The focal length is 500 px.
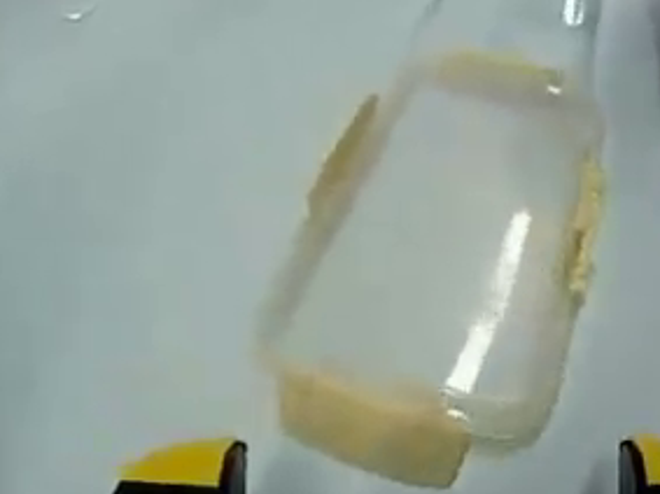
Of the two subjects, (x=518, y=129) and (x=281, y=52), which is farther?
(x=281, y=52)

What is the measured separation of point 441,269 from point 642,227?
0.087 metres

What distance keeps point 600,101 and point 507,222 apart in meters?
0.097

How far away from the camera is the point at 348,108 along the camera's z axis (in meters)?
0.246

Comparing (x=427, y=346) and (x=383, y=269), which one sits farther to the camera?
(x=383, y=269)

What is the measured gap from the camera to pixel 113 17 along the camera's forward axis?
15.07 inches

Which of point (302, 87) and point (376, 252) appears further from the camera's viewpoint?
point (302, 87)

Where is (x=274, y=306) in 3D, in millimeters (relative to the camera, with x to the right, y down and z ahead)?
(-22, 23, 191)

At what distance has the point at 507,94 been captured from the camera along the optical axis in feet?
0.761

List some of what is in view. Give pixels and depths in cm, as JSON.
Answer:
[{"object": "white table", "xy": [71, 187], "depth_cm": 25.8}, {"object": "side latches", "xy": [584, 229], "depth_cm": 17.5}, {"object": "container", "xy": [444, 245], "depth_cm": 19.0}, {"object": "yellow latch", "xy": [378, 432], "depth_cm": 15.5}]

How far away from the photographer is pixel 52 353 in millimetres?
199

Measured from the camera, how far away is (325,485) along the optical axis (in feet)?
0.491

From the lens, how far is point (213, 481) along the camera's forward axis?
0.092 m

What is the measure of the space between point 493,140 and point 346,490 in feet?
0.531

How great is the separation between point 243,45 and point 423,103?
0.135m

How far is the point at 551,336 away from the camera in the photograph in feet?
0.525

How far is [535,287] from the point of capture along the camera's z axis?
172 mm

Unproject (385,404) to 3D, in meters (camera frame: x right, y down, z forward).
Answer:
(0.017, 0.053, 0.160)
